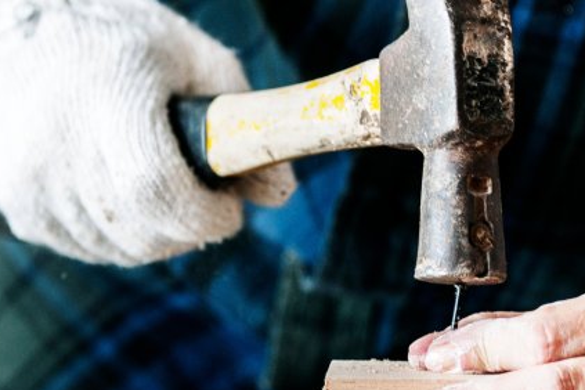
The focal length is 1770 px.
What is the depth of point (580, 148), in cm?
108.2
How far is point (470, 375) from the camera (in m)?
0.758
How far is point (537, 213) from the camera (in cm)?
109.9
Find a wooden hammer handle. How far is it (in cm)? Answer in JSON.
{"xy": [282, 123], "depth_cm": 83.4}
